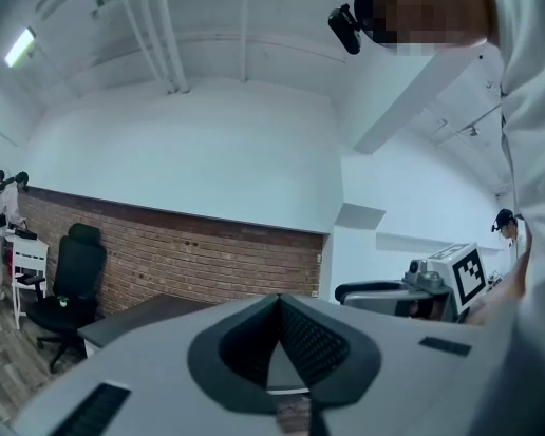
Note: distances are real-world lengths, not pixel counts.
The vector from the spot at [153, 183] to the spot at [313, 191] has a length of 4.4 feet.
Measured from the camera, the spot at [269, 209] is 4.0 feet away.
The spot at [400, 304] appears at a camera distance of 0.5 feet.
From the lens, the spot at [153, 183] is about 3.8 feet away.
